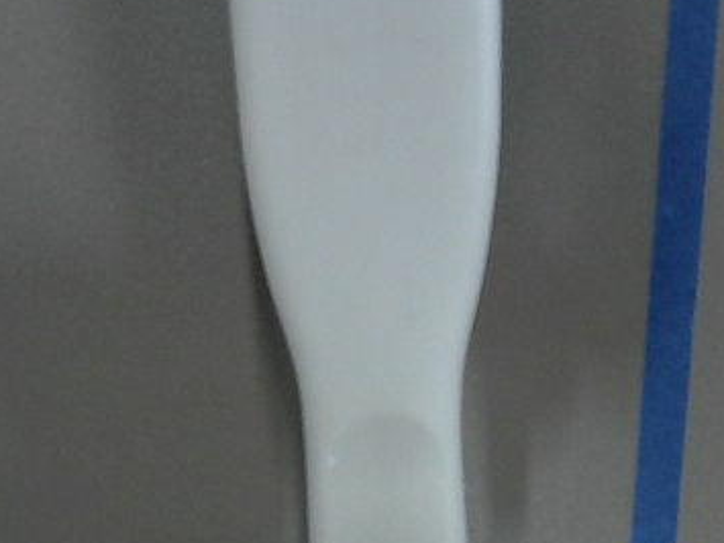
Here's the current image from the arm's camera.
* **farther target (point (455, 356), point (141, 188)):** point (141, 188)
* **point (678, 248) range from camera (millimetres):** 195
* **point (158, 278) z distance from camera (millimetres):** 188
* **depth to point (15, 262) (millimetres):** 186
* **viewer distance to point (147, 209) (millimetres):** 186
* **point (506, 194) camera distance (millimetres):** 191
